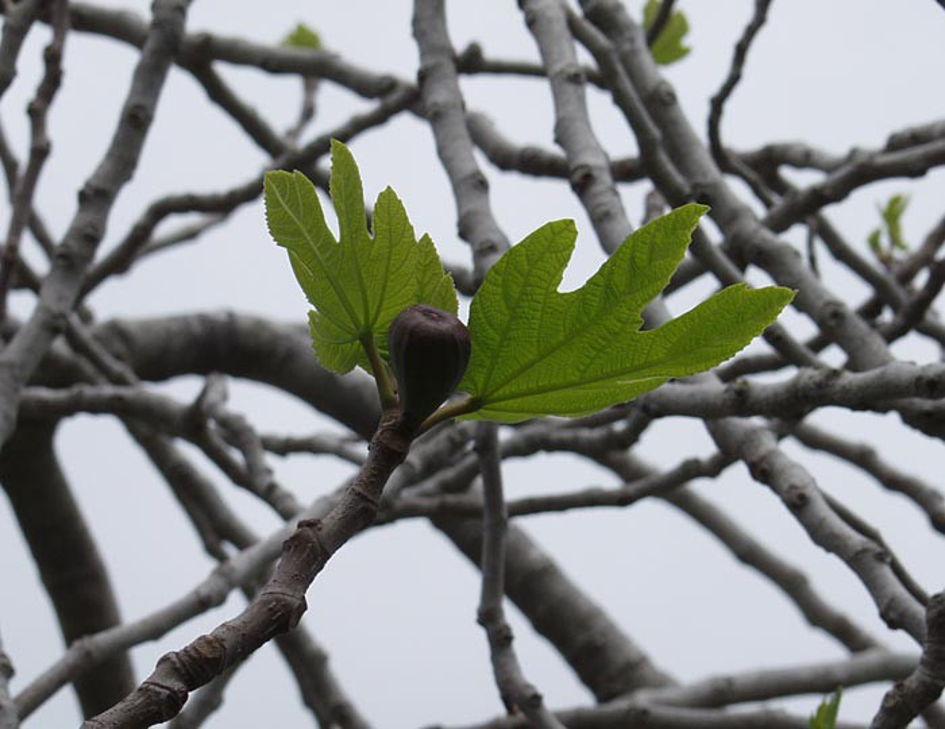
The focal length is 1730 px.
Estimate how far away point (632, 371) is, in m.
0.457
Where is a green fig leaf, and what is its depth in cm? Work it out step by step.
Position in the image: (598, 324)
Endpoints: (471, 354), (787, 289)
Size in the image = √((787 - 471)² + (354 - 289)²) = 323 px
Physical size ≈ 8.4 cm
Depth = focal length · physical size / size in the image = 1730 · 8.4 / 323 = 45.0 cm
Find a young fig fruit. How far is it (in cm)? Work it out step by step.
Position in the image: (427, 358)
Endpoints: (419, 425), (432, 307)
Size in the image = √((432 - 419)² + (425 - 307)²) = 119 px
Physical size ≈ 2.9 cm
Depth = focal length · physical size / size in the image = 1730 · 2.9 / 119 = 42.2 cm
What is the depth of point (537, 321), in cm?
45.3
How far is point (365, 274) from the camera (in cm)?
45.8
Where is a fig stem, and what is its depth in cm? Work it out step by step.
Position in the image: (380, 374)
Endpoints: (367, 335), (392, 409)
Size in the image = √((392 - 367)² + (409 - 335)²) = 78 px
Physical size ≈ 2.1 cm
Depth = focal length · physical size / size in the image = 1730 · 2.1 / 78 = 46.6 cm
